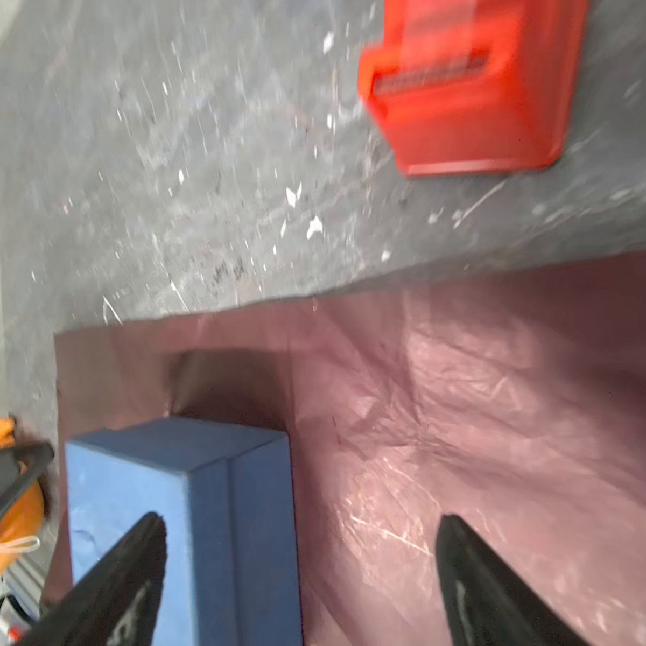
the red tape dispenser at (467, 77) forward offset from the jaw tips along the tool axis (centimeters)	5
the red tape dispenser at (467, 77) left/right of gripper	right
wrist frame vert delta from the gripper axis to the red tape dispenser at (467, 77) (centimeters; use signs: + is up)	+10
